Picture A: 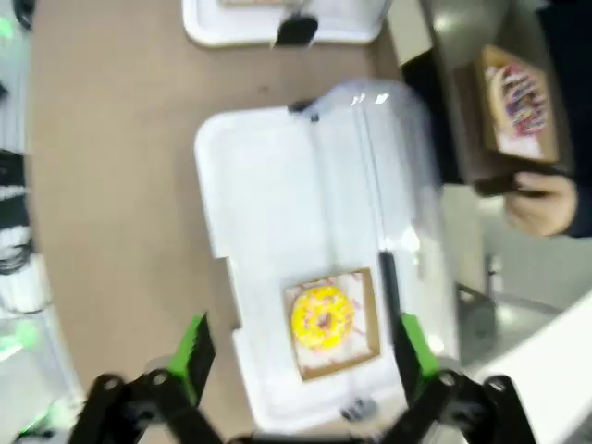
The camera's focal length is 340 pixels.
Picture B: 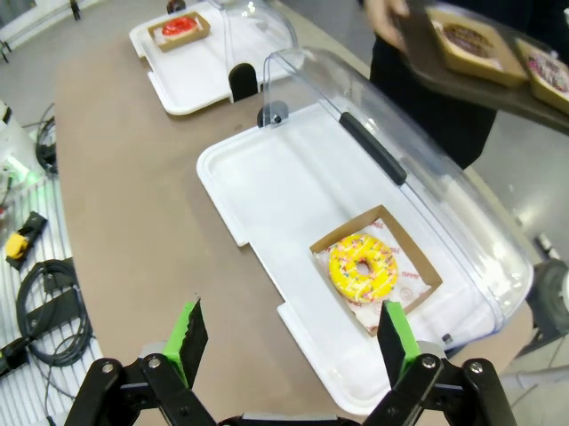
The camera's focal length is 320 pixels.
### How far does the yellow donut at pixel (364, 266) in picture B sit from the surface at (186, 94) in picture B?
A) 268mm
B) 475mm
B

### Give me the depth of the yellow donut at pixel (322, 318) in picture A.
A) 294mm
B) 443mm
B

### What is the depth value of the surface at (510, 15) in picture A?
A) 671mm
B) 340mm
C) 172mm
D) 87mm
B

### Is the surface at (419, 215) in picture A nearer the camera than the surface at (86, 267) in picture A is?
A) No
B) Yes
A

